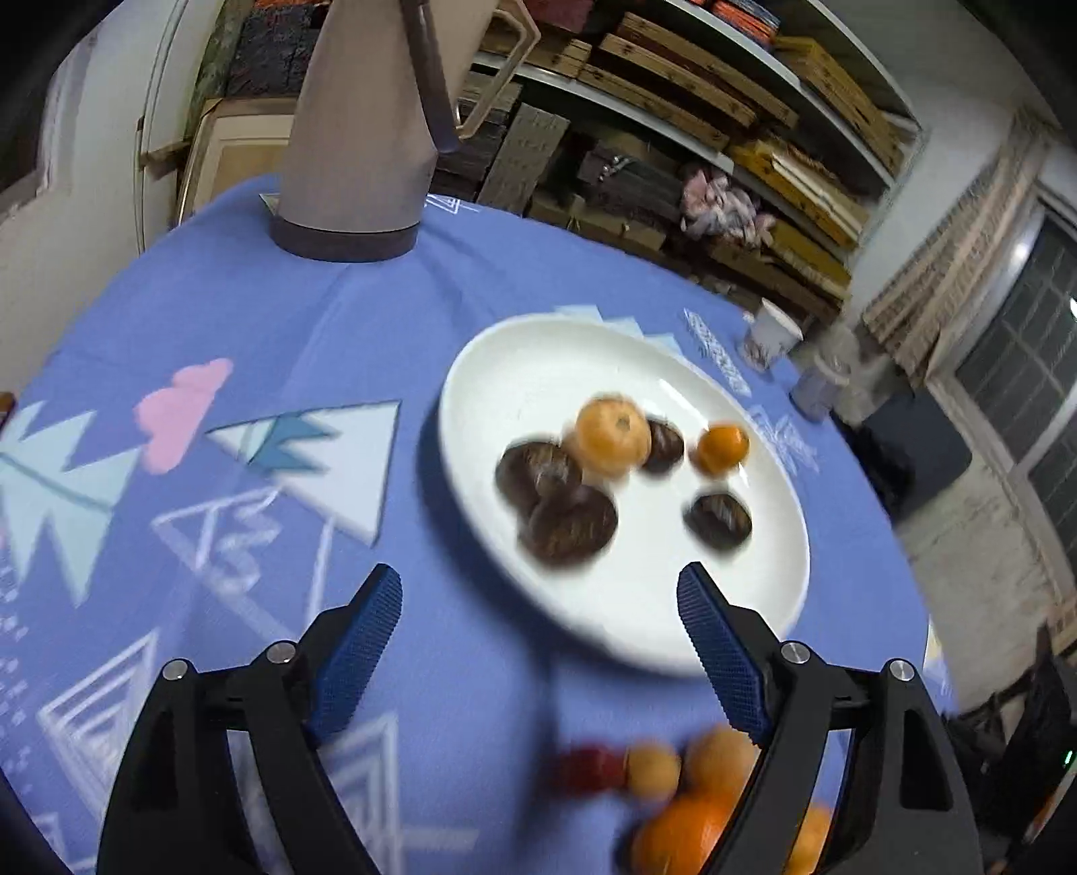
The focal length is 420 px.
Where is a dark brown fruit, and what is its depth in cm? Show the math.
Pixel: (536, 469)
Edges: (501, 491), (566, 452)
Size in the image = √((566 − 501)² + (491 − 452)²) = 76 px
Real size ≈ 3.8 cm
Depth = focal length × real size / size in the image = 420 × 3.8 / 76 = 21.0 cm
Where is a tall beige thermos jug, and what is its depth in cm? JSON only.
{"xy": [338, 184], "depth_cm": 26.3}
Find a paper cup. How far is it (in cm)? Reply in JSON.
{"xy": [772, 335], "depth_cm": 47.8}
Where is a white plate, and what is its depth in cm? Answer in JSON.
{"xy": [522, 381], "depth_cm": 26.9}
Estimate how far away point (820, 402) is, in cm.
47.1
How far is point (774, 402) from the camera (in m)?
0.47
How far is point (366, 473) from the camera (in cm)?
19.4
